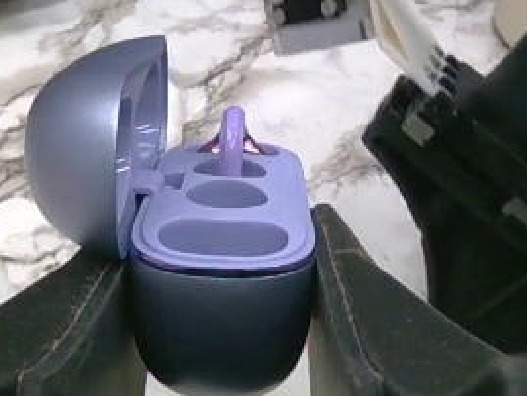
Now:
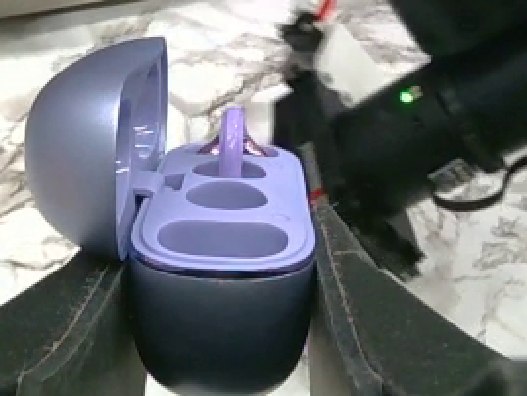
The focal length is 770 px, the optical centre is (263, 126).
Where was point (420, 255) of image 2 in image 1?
hidden
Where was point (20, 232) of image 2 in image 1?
[9, 224]
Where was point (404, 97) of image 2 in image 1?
moved
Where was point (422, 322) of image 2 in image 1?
on the gripper
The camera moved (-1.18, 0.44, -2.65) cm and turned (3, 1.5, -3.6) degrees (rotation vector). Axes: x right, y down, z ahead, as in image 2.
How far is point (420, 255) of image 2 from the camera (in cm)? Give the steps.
In image 1: hidden, so can't triangulate
Estimated depth ≈ 36.9 cm
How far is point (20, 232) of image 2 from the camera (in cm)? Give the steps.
In image 1: (9, 224)
Lens distortion: small
Without the rotation = (9, 224) rotated by (-3, -1.5, 3.6) degrees = (-23, 249)
Parallax in x = -23 − 20 = -43 px
Pixels from centre = -23 − 263 = -286 px
Depth = (focal length × move right − pixels from centre × move ahead) / parallax = (770 × (-1.18) − (-286) × (-2.65)) / (-43) = (-908.6 − 757.9) / (-43) = -1666.5 / (-43) = 38.8 cm
